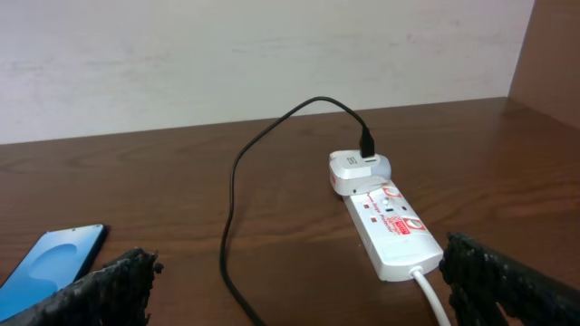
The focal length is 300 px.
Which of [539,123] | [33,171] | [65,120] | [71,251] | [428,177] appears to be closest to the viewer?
[71,251]

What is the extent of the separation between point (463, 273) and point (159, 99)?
58.5 cm

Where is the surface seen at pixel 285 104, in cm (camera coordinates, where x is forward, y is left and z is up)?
(59.7, 0.5, 11.5)

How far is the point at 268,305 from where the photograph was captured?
0.260m

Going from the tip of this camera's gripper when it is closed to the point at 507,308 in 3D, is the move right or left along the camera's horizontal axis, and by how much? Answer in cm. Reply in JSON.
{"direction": "right", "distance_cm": 5.2}

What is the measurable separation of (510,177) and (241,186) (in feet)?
1.226

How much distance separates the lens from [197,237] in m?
0.336

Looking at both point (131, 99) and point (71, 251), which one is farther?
point (131, 99)

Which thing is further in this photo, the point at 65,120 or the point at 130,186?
the point at 65,120

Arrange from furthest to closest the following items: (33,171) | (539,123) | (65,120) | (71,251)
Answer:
(65,120) > (539,123) > (33,171) > (71,251)

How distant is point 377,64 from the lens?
0.575 metres

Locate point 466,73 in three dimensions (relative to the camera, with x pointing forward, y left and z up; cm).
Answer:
(60.4, -37.0, 18.2)

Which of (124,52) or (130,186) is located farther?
(124,52)

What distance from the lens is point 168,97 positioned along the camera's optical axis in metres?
0.565

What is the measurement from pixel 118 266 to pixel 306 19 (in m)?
0.529

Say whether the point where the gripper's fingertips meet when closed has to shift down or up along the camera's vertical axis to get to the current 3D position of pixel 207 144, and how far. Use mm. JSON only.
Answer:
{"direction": "up", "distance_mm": 66}

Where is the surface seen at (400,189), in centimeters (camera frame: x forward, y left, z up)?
(39.1, -15.0, -3.8)

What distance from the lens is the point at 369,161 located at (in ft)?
1.129

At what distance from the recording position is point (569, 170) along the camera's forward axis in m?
0.408

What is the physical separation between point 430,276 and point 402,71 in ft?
1.437

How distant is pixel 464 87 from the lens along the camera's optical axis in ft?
2.030

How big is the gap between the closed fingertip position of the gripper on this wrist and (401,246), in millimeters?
216

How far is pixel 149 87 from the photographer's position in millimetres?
552

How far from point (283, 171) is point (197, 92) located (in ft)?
0.837

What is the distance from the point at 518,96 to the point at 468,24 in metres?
0.198

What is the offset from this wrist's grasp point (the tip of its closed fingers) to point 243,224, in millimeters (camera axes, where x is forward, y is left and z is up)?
(256, 52, -40)

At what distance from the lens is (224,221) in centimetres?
35.7
